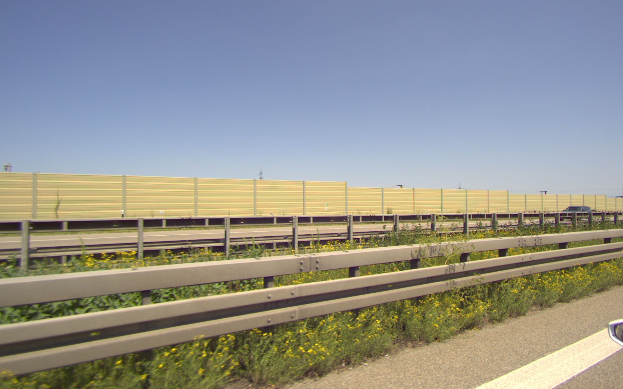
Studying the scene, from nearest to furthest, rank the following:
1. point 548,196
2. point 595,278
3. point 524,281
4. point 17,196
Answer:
point 524,281
point 595,278
point 17,196
point 548,196

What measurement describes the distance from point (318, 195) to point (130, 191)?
53.6 ft

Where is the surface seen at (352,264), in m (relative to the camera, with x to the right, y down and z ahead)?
(0.43, 0.71, 3.52)

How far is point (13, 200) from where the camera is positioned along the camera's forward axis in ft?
66.6

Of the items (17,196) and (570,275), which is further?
(17,196)

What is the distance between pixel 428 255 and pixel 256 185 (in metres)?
25.5

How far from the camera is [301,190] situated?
3091 centimetres

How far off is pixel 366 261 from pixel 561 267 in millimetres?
4406

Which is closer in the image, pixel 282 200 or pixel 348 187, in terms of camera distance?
pixel 282 200

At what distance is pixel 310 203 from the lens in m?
31.2

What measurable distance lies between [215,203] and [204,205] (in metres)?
0.94

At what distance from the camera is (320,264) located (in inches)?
126

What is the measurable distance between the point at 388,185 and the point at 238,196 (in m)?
17.6

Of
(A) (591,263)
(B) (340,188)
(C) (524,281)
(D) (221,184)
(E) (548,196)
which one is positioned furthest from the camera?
(E) (548,196)

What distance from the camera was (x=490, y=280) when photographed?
4457 mm

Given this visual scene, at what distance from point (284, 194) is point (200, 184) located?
759cm

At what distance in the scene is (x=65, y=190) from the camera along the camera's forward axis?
21.7 metres

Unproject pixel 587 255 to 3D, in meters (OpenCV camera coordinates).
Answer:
(5.05, 1.04, 5.90)

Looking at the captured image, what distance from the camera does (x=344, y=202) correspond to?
33.3 m

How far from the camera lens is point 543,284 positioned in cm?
479

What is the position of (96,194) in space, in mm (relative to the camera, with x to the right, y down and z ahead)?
(-15359, -132, 22544)

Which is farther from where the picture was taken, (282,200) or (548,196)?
(548,196)

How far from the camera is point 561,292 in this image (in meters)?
4.84
